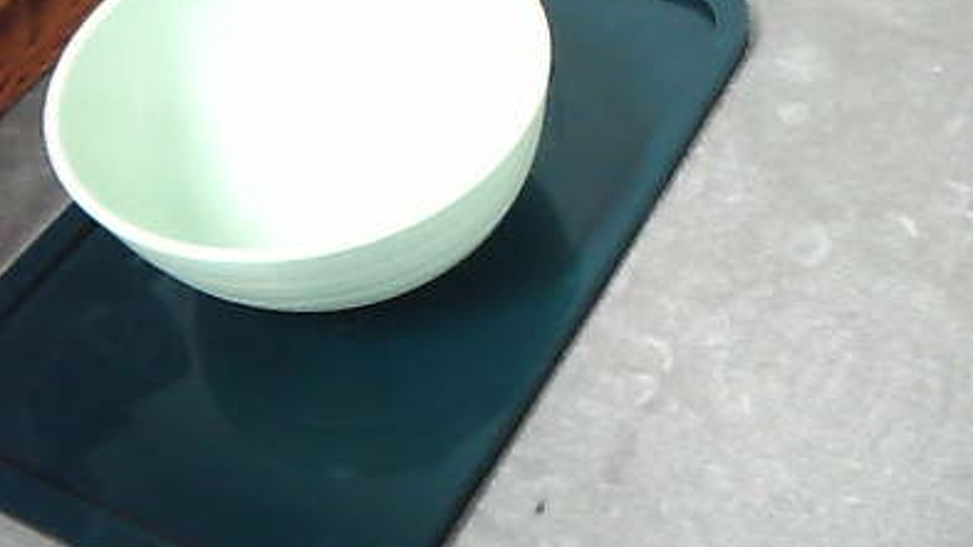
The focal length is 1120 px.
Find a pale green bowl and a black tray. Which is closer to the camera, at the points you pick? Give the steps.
Pale green bowl: at (300, 95), depth ≈ 35.2 cm
Black tray: at (162, 456), depth ≈ 30.6 cm
Comparison: 30.6 < 35.2
Closer to the camera: black tray
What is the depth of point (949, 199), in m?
0.352
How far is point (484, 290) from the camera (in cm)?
33.3
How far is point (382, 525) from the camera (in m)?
0.292
